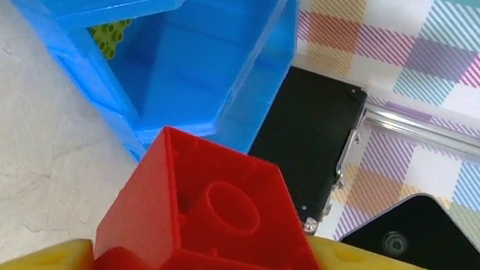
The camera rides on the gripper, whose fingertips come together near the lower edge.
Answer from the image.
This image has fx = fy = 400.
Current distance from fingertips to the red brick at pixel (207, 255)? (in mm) It's 24 millimeters.
